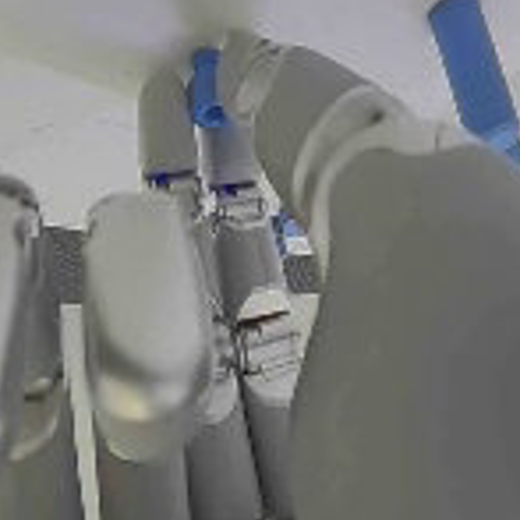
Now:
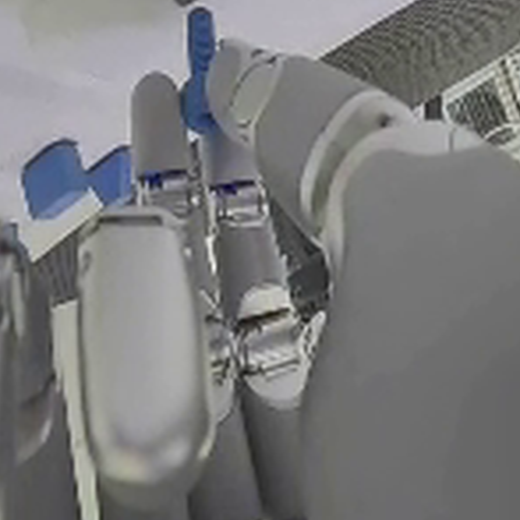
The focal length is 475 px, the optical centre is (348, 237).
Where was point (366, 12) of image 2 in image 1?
out of view
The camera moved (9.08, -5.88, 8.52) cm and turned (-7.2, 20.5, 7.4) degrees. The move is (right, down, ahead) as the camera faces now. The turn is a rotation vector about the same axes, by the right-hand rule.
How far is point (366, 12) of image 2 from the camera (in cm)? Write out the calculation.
Same point in image 1: out of view, so can't triangulate
Depth ≈ 21.2 cm
